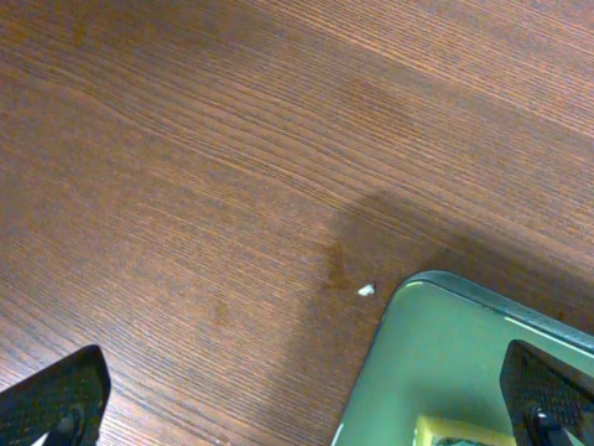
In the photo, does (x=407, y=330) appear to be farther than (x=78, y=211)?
No

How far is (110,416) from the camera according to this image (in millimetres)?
252

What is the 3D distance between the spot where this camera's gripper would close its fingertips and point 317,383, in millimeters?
162

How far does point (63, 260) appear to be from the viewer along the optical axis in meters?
0.264

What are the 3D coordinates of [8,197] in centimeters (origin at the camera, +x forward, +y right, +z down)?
(27.2, -19.3, -1.7)

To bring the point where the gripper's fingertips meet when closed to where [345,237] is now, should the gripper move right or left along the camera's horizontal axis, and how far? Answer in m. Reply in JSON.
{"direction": "right", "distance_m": 0.029}

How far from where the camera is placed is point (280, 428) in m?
0.243

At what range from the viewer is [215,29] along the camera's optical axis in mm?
273

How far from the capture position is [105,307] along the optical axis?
0.850ft

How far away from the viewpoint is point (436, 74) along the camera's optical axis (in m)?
0.258

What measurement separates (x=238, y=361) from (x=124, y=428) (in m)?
0.083

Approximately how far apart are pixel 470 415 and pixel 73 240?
0.270 meters

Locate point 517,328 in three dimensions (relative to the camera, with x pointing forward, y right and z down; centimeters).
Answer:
(23.3, 13.1, 6.3)

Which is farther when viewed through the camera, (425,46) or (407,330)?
(425,46)

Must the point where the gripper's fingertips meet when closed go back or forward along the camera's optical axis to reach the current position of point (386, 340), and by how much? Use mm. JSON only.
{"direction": "forward", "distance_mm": 145}

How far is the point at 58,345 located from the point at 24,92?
0.172 m

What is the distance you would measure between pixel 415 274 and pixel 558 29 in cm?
18.7

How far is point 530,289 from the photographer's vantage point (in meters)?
0.239

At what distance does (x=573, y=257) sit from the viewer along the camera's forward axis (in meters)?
0.239

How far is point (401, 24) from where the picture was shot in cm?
26.4

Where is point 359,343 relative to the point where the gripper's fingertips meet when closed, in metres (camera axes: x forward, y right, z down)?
(0.149, 0.037, 0.040)

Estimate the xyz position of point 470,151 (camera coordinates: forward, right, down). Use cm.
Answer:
(25.1, 11.0, -4.5)

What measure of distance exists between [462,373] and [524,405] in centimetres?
16.7

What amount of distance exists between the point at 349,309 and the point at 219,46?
19.3 cm
